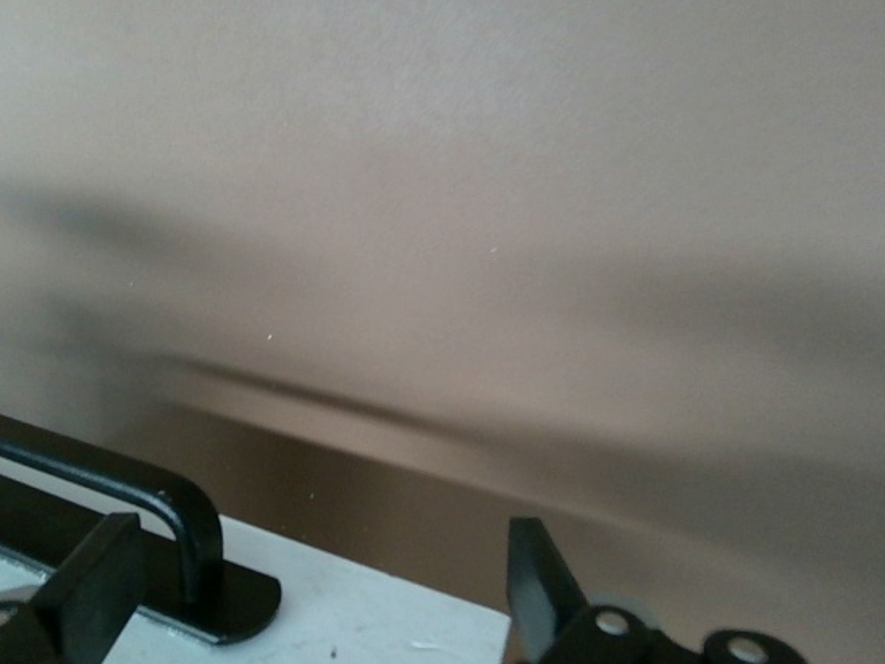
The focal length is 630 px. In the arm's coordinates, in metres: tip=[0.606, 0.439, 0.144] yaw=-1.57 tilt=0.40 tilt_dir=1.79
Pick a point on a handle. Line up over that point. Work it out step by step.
Handle: pixel (29, 454)
Going straight down, the gripper lands at: (464, 372)
Error right in the picture ≈ -0.102 m
Error up in the picture ≈ 0.006 m (measured parallel to the ground, though from here the point appears below the landing spot)
Picture right, in the arm's axes = (cos(yaw), sin(yaw)) = (cos(-1.57), sin(-1.57)) = (0.001, -1.000)
Picture up, in the arm's axes = (-sin(yaw), cos(yaw)) = (1.000, 0.001)
Move = error right × picture right + error up × picture up = -0.102 × (0.001, -1.000) + 0.006 × (1.000, 0.001) = (0.006, 0.102) m
Goal = tip + move = (0.606, 0.439) + (0.006, 0.102) = (0.612, 0.541) m
Distance to move = √(0.006² + 0.102²) = 0.102 m
Lined up before the move (within 0.02 m)? 0.102 ≥ 0.02, so no
